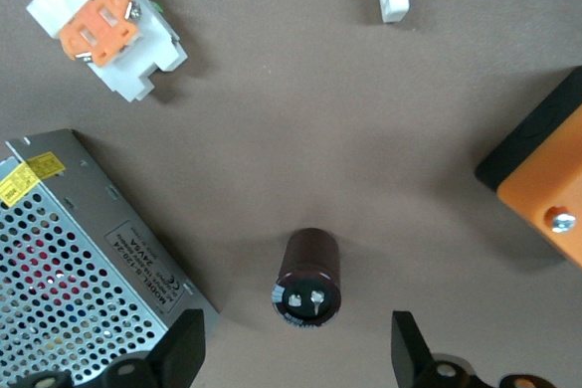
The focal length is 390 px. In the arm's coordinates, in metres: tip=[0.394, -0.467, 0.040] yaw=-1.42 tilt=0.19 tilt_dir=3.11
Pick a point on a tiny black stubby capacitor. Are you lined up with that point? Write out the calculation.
Tiny black stubby capacitor: pixel (305, 292)
Spot straight below the gripper: (297, 334)
Offset right in the image ~ 0.004 m
Offset up in the image ~ 0.021 m
Image right, in the arm's axes = (cos(yaw), sin(yaw)) = (cos(-1.42), sin(-1.42)) = (0.150, -0.989)
Image up, in the arm's axes = (-sin(yaw), cos(yaw)) = (0.989, 0.150)
Move = offset right * image right + offset up * image up = 0.004 * (0.150, -0.989) + 0.021 * (0.989, 0.150) = (0.021, -0.001) m
Goal = tip + move = (0.394, -0.467) + (0.021, -0.001) = (0.415, -0.468) m
Distance to move = sqrt(0.021**2 + (-0.001)**2) = 0.021 m
Lined up (within 0.02 m)? 0.021 >= 0.02, so no
